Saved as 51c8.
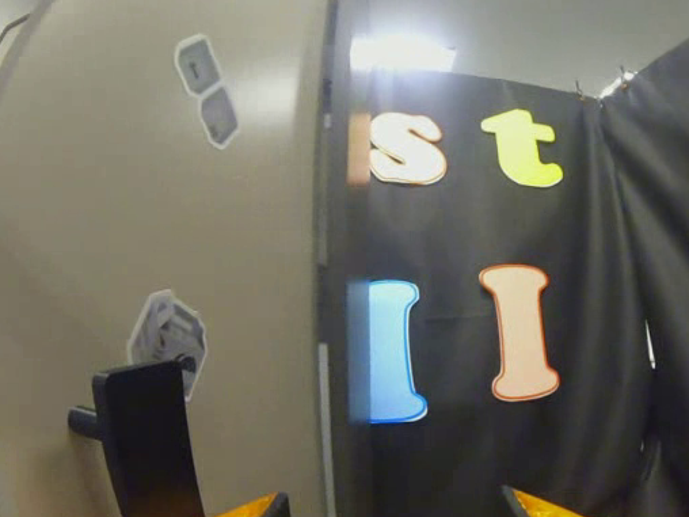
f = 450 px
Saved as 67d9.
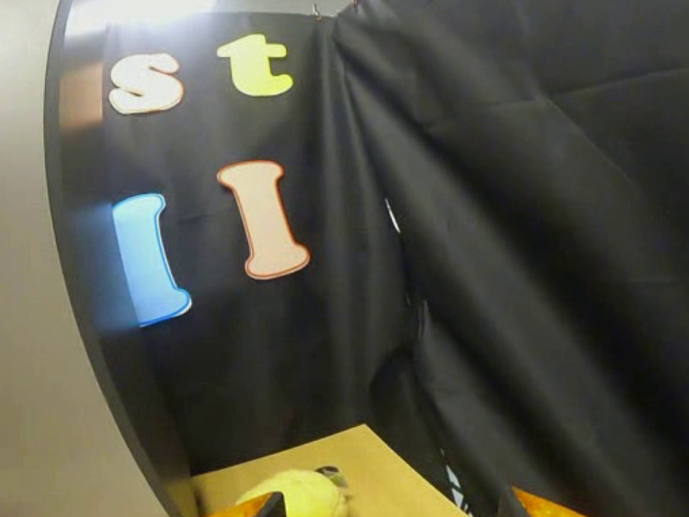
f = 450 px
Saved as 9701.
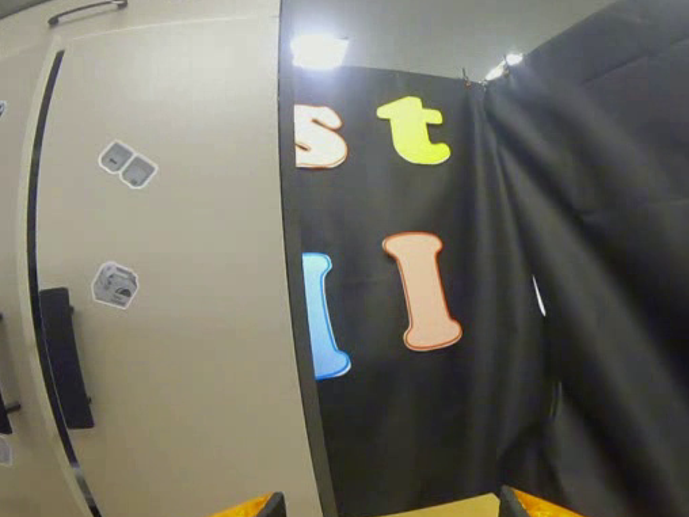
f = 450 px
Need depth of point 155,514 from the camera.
13.2 inches

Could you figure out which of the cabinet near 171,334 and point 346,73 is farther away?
point 346,73

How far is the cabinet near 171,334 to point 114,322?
2.2 inches

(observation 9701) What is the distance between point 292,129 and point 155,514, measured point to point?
18.1 inches

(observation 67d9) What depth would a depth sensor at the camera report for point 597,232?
23.4 inches

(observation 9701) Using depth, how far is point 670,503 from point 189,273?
36.2 inches

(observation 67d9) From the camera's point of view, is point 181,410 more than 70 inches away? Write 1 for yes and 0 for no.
0

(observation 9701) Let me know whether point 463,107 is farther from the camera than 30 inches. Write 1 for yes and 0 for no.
1

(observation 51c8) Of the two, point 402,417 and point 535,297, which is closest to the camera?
point 402,417

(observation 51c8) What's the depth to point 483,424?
29.1 inches

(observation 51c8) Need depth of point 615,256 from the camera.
34.7 inches

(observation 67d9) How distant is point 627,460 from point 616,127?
24.5 inches

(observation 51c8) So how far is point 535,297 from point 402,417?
15.7 inches

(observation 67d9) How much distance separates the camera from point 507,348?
29.9 inches

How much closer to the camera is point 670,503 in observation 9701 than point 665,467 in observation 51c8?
3.9 inches

